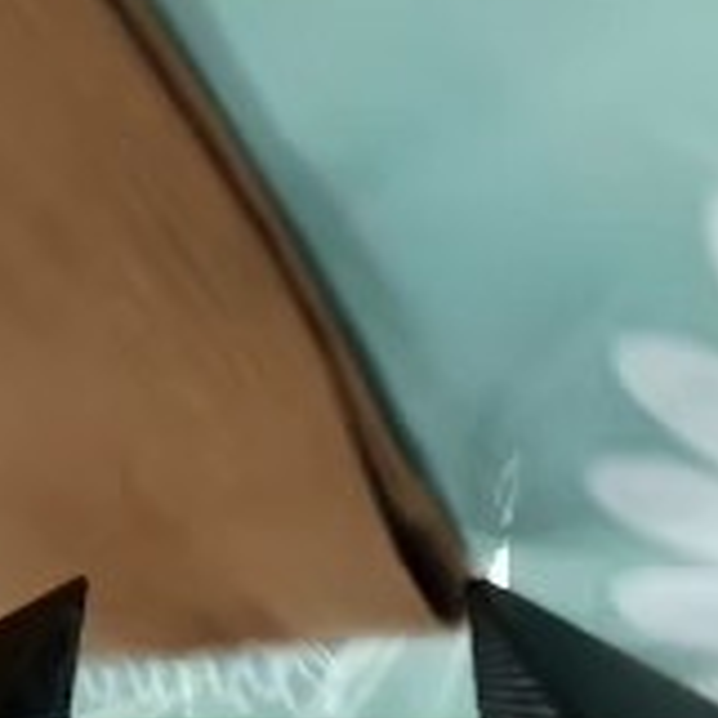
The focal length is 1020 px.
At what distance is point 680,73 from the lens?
12.9cm

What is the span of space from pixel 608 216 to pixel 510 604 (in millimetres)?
73

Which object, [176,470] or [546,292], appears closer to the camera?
[546,292]

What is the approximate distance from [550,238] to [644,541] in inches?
2.12

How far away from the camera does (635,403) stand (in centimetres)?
15.6

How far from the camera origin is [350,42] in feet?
0.479

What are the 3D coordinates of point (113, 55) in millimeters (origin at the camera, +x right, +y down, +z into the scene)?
(-40, -49, 166)

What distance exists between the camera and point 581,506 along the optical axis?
170mm

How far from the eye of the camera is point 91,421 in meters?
0.220

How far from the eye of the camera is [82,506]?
0.240 m

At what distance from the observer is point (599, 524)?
17.1cm

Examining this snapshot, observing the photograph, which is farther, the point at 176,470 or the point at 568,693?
the point at 176,470

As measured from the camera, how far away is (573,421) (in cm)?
16.3

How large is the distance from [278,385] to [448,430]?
0.033 meters

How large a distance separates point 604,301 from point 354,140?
0.142 feet

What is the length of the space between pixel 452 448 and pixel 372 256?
0.037 meters

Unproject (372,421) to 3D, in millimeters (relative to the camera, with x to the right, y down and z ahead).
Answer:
(2, 11, 182)

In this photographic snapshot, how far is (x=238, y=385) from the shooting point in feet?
0.632

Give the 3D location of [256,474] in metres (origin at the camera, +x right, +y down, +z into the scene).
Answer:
(-0.021, 0.023, 0.204)

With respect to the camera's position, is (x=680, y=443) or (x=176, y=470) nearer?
(x=680, y=443)

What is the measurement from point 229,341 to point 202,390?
0.015 meters
